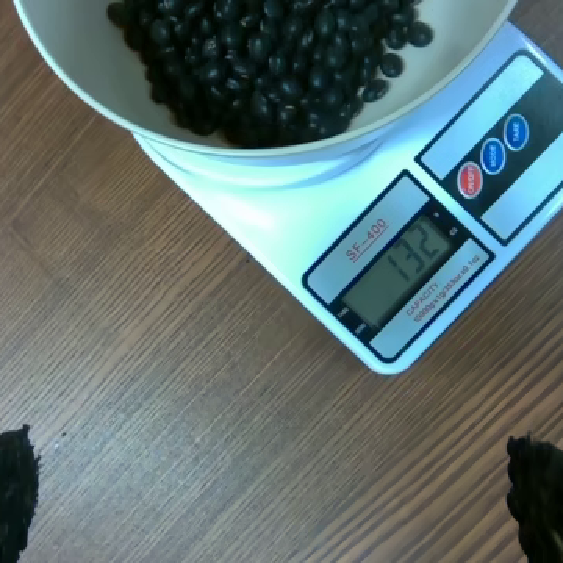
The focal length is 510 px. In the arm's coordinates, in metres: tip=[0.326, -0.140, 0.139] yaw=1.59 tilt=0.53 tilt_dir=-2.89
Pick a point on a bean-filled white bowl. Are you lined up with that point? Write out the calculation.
Bean-filled white bowl: pixel (93, 61)
Going straight down, the gripper lands at: (324, 372)
Gap right in the image ≈ -0.079 m
Gap up in the image ≈ 0.118 m
Image right, in the arm's axes = (cos(yaw), sin(yaw)) = (cos(1.59), sin(1.59)) = (-0.019, 1.000)
Image up, in the arm's axes = (-sin(yaw), cos(yaw)) = (-1.000, -0.019)
Move = gap right × image right + gap up × image up = -0.079 × (-0.019, 1.000) + 0.118 × (-1.000, -0.019) = (-0.116, -0.081) m
Target = tip + move = (0.326, -0.140) + (-0.116, -0.081) = (0.210, -0.221) m
Distance to move = √((-0.116)² + (-0.081)²) = 0.141 m
Lined up (within 0.02 m)? 0.141 ≥ 0.02, so no
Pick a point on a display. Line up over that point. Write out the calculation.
Display: pixel (405, 265)
Going straight down, the gripper lands at: (324, 372)
Gap right in the image ≈ 0.037 m
Gap up in the image ≈ 0.049 m
Image right, in the arm's axes = (cos(yaw), sin(yaw)) = (cos(1.59), sin(1.59)) = (-0.019, 1.000)
Image up, in the arm's axes = (-sin(yaw), cos(yaw)) = (-1.000, -0.019)
Move = gap right × image right + gap up × image up = 0.037 × (-0.019, 1.000) + 0.049 × (-1.000, -0.019) = (-0.050, 0.036) m
Target = tip + move = (0.326, -0.140) + (-0.050, 0.036) = (0.276, -0.104) m
Distance to move = √((-0.050)² + 0.036²) = 0.062 m
Lined up before moving (within 0.02 m)? 0.062 ≥ 0.02, so no
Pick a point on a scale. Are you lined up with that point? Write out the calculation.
Scale: pixel (385, 227)
Going straight down, the gripper lands at: (324, 372)
Gap right in the image ≈ 0.027 m
Gap up in the image ≈ 0.065 m
Image right, in the arm's axes = (cos(yaw), sin(yaw)) = (cos(1.59), sin(1.59)) = (-0.019, 1.000)
Image up, in the arm's axes = (-sin(yaw), cos(yaw)) = (-1.000, -0.019)
Move = gap right × image right + gap up × image up = 0.027 × (-0.019, 1.000) + 0.065 × (-1.000, -0.019) = (-0.066, 0.026) m
Target = tip + move = (0.326, -0.140) + (-0.066, 0.026) = (0.260, -0.114) m
Distance to move = √((-0.066)² + 0.026²) = 0.071 m
Lined up (within 0.02 m)? 0.071 ≥ 0.02, so no
